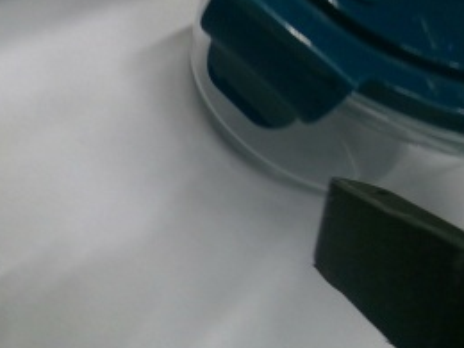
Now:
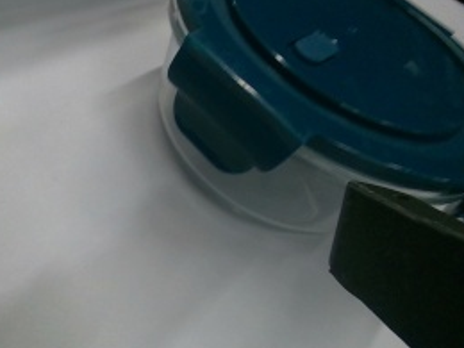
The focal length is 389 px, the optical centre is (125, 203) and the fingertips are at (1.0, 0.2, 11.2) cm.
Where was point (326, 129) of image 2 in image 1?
[383, 73]
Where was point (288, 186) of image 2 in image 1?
[335, 140]
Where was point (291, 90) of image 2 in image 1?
[343, 32]
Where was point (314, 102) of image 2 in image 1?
[367, 46]
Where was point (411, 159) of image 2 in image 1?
out of view
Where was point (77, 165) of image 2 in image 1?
[104, 129]
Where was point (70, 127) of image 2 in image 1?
[97, 90]
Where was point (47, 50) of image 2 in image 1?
[73, 10]
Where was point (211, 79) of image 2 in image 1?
[251, 23]
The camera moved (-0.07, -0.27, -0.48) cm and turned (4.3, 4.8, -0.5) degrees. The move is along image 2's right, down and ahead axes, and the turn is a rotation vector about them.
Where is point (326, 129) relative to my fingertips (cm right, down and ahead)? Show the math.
Same point in image 1: (383, 73)
Lens distortion: small, but the shift is too small to rely on once the turn is undone
Estimated depth ~ 11.7 cm
Right of the camera = (x - centre x) * depth / focal length = (326 - 125) * 11.7 / 389 = 6.0 cm
Down from the camera = (y - centre y) * depth / focal length = (129 - 203) * 11.7 / 389 = -2.2 cm
From the fingertips = (right, down, depth) - fingertips = (6.0, -2.2, 11.7) - (1.0, 0.2, 11.2) = (5.0, -2.4, 0.5) cm
Is that point where the fingertips would close? no
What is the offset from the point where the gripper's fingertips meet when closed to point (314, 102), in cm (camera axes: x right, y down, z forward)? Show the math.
Same point in image 1: (367, 46)
Lens distortion: small, but the shift is too small to rely on once the turn is undone
Estimated depth ~ 12.3 cm
Right of the camera = (x - centre x) * depth / focal length = (314 - 125) * 12.3 / 389 = 6.0 cm
Down from the camera = (y - centre y) * depth / focal length = (102 - 203) * 12.3 / 389 = -3.2 cm
From the fingertips = (right, down, depth) - fingertips = (6.0, -3.2, 12.3) - (1.0, 0.2, 11.2) = (5.0, -3.4, 1.1) cm
Is that point where the fingertips would close? no
